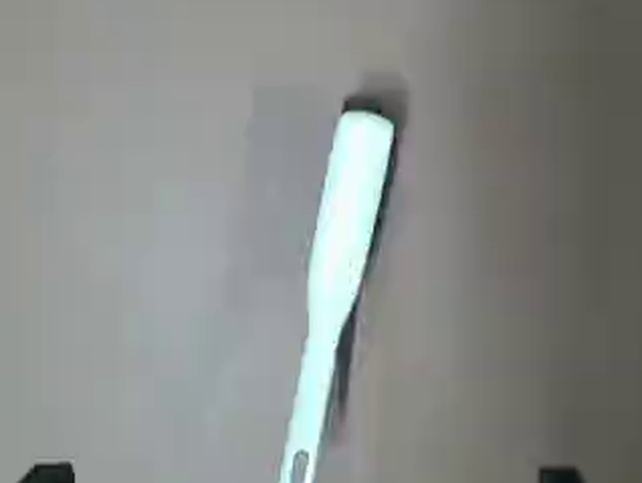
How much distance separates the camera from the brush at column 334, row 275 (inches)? 22.2 inches.
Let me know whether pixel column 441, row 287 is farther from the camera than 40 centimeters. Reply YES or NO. YES.
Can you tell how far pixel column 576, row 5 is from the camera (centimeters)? 55.0 centimeters.
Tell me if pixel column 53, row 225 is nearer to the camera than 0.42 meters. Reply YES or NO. NO.
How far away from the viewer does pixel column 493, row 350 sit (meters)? 0.603 meters.
